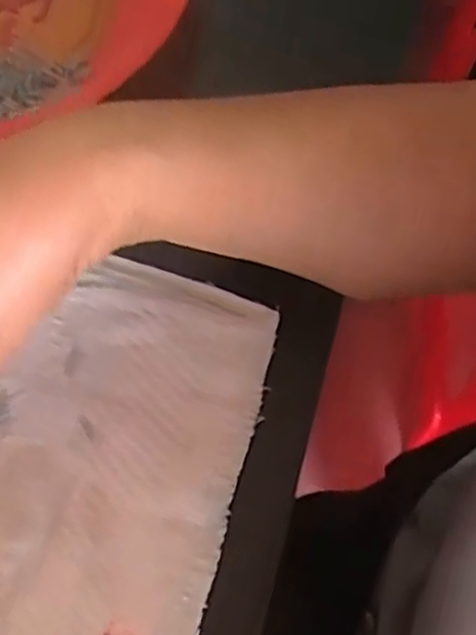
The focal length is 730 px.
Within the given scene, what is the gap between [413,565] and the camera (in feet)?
1.262

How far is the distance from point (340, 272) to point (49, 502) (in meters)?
0.145

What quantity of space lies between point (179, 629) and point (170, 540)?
1.17 inches

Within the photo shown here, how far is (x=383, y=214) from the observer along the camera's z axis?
0.272m

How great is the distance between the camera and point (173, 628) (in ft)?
0.837

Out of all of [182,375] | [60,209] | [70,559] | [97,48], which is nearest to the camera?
[60,209]

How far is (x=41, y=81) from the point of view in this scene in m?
0.377

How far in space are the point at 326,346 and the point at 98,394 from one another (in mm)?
110

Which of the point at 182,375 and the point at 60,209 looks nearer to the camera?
the point at 60,209

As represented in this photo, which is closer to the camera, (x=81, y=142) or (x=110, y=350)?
(x=81, y=142)

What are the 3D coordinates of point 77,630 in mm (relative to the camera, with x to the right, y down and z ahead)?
(-57, 111, 259)

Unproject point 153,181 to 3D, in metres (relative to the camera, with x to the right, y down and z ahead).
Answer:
(-0.027, -0.042, 0.223)

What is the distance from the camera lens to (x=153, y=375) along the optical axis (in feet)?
0.983

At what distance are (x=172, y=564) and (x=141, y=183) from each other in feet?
0.450

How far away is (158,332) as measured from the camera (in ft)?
1.009

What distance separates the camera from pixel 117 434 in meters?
0.289

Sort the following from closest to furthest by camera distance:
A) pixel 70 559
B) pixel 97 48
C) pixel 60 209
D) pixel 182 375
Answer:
1. pixel 60 209
2. pixel 70 559
3. pixel 182 375
4. pixel 97 48

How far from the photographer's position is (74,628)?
0.852ft

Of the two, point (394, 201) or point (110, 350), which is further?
point (110, 350)

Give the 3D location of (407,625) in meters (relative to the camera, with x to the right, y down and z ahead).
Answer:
(0.084, 0.153, 0.372)

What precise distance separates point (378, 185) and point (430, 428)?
73.7 centimetres

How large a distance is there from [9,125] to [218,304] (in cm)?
13.9

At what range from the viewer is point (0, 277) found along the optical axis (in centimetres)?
21.1
